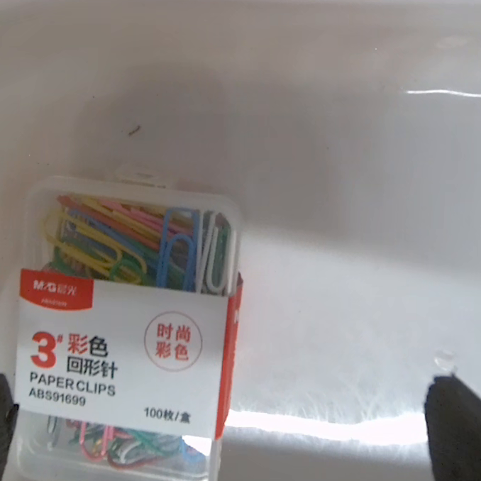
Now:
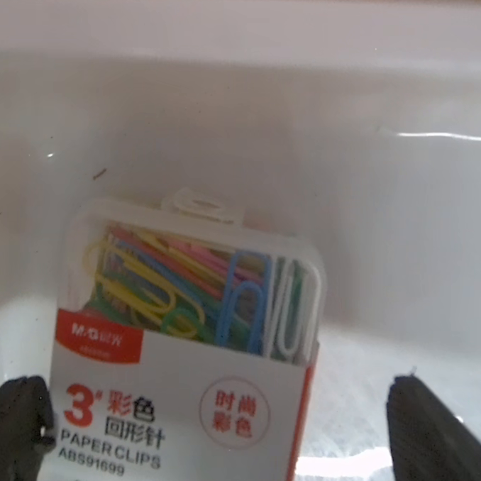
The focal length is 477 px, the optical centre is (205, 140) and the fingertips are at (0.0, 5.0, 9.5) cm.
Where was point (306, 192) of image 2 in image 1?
[314, 146]
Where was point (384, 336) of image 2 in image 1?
[368, 286]
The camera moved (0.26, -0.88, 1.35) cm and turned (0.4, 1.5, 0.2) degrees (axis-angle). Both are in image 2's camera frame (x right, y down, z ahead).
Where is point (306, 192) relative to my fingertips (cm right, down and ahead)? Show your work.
Same point in image 1: (314, 146)
Lens distortion: small
With the camera's turn undone = (314, 146) rotated by (-0.4, -1.5, -0.2) degrees = (301, 149)
Shift in y = 149 − 192 = -43 px
Pixels from centre = 149 − 140 = 9 px
Depth = (focal length × move down − pixels from centre × move ahead) / shift = (477 × (-0.88) − 9 × 1.35) / (-43) = (-419.76 − 12.15) / (-43) = -431.91 / (-43) = 10.0 cm
Right of the camera = (x − centre x) × depth / focal length = (306 − 205) × 10.0 / 477 = 2.1 cm
Down from the camera = (y − centre y) × depth / focal length = (192 − 140) × 10.0 / 477 = 1.1 cm
Offset = (right, down, depth) − fingertips = (2.1, 1.1, 10.0) − (0.0, 5.0, 9.5) = (2.1, -3.9, 0.5) cm
Would the fingertips close on that exact spot? no
